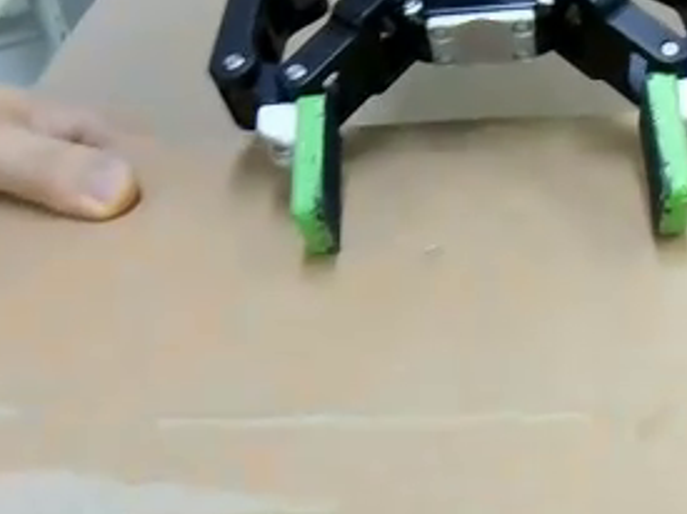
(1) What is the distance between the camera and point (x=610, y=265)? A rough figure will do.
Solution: 238 millimeters
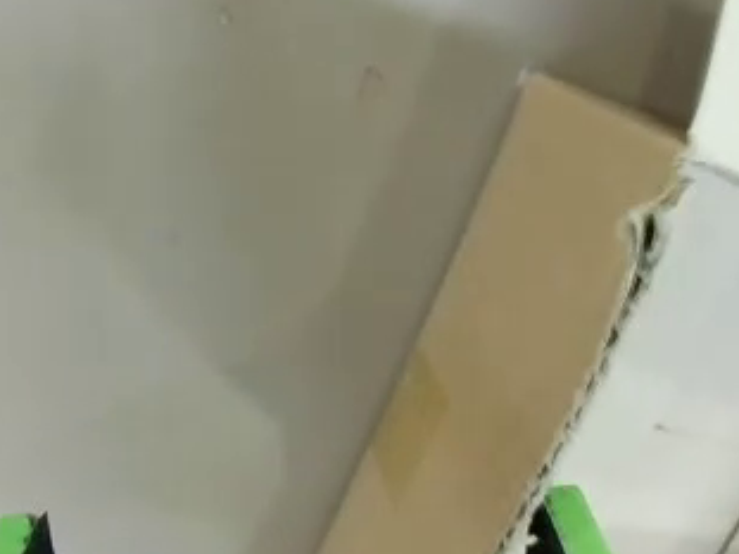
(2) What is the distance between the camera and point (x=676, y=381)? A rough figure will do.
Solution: 323 millimeters
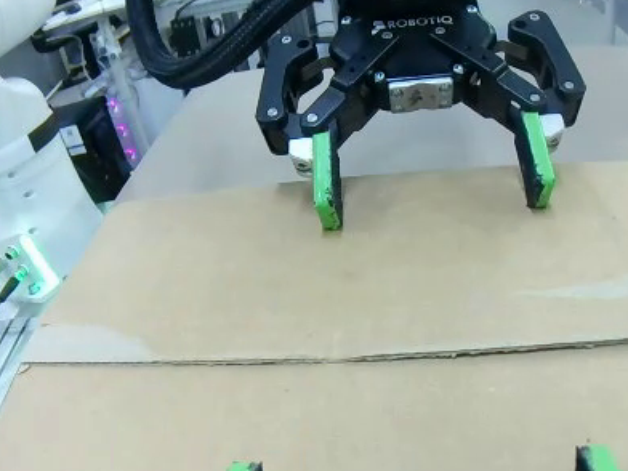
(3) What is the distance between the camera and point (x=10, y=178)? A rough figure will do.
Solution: 607 millimeters
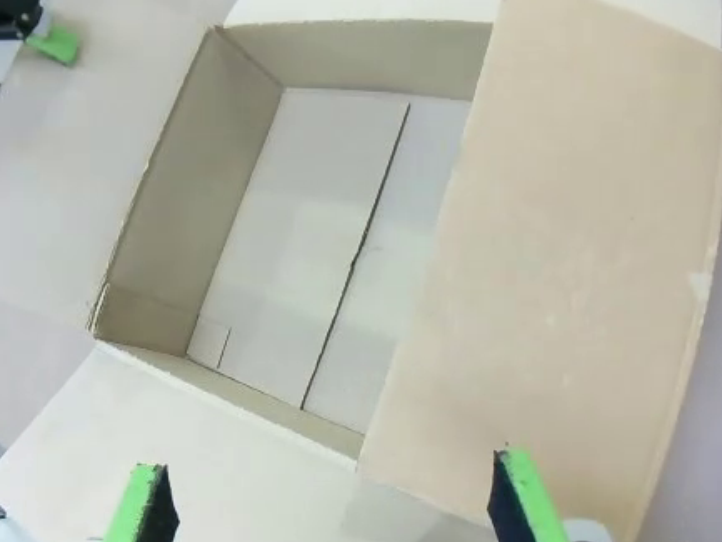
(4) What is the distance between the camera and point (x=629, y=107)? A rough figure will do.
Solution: 247 millimeters
